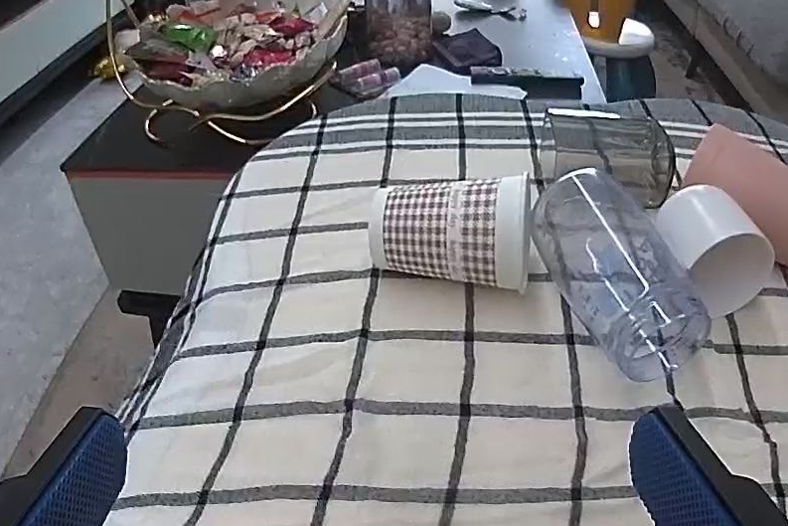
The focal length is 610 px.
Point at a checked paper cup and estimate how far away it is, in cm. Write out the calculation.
Pixel: (452, 233)
Opposite edges: (368, 222), (530, 234)
Size in the image = sqrt((530 - 368)^2 + (234 - 222)^2) = 162 px
Real size: about 9.8 cm
Depth = focal length * real size / size in the image = 610 * 9.8 / 162 = 36.9 cm
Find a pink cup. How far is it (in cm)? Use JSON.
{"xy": [763, 196], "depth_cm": 35.2}
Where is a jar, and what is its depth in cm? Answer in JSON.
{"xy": [397, 12], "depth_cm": 82.6}
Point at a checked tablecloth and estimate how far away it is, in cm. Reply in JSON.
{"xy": [435, 509], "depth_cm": 26.6}
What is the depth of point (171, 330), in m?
0.384
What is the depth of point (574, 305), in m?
0.333
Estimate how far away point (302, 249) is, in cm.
41.8
